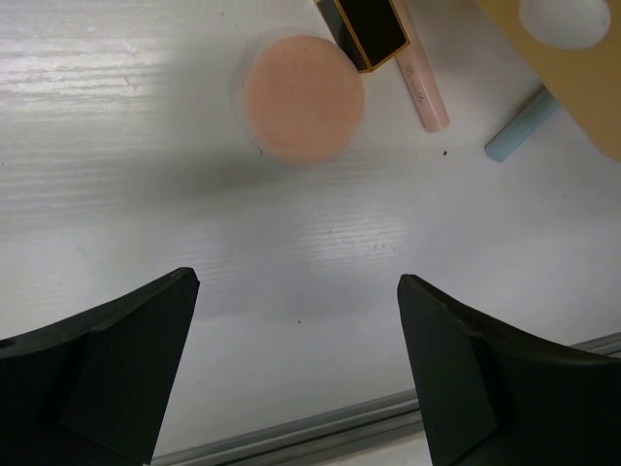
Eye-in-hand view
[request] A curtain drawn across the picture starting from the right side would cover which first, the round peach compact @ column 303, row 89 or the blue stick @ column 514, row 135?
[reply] the blue stick
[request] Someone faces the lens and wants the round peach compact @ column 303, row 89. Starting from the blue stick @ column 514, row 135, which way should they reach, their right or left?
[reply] right
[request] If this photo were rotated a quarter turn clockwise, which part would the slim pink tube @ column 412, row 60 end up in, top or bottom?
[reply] bottom
